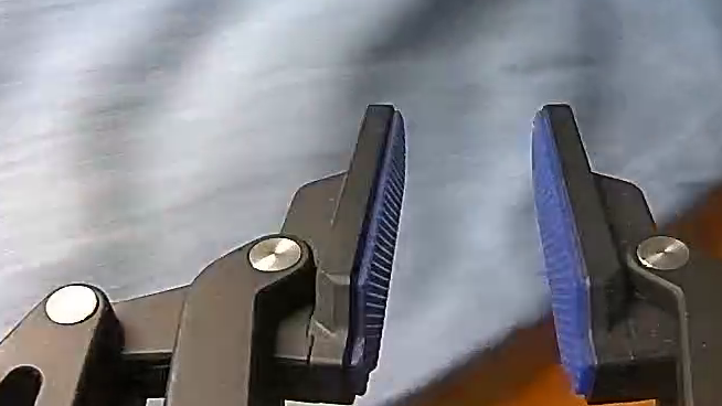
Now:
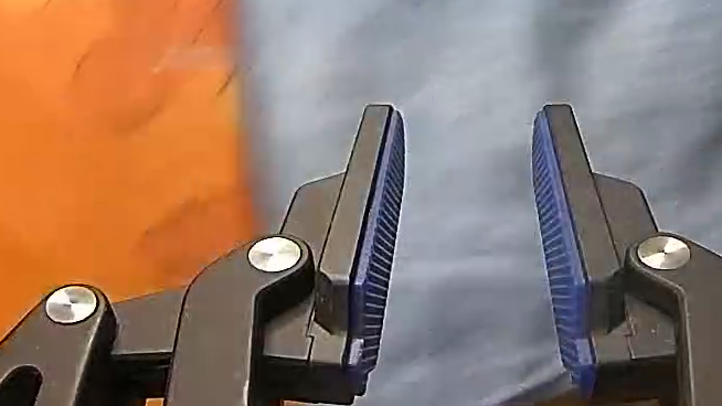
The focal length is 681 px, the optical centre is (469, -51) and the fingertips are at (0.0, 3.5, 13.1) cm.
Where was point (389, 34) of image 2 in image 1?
out of view
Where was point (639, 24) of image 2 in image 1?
[224, 79]
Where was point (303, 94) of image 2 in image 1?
out of view
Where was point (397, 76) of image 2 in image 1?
out of view
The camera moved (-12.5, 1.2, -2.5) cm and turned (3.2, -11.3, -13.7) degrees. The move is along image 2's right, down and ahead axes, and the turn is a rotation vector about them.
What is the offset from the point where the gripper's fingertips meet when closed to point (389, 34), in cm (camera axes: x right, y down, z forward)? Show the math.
Same point in image 1: out of view, so can't triangulate
Depth ≈ 22.6 cm
Right of the camera = (x - centre x) · depth / focal length = (389 - 469) · 22.6 / 681 = -2.7 cm
Down from the camera = (y - centre y) · depth / focal length = (34 - (-51)) · 22.6 / 681 = 2.8 cm
Offset = (right, down, depth) - fingertips = (-2.7, 2.8, 22.6) - (0.0, 3.5, 13.1) = (-2.7, -0.7, 9.5) cm
Between the fingers? no
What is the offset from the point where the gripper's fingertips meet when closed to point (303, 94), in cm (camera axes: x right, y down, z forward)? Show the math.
Same point in image 1: out of view, so can't triangulate
Depth ≈ 20.1 cm
Right of the camera ≈ -5.1 cm
Down from the camera ≈ 4.5 cm
Offset = (right, down, depth) - fingertips = (-5.1, 4.5, 20.1) - (0.0, 3.5, 13.1) = (-5.1, 1.0, 7.0) cm
Between the fingers? no
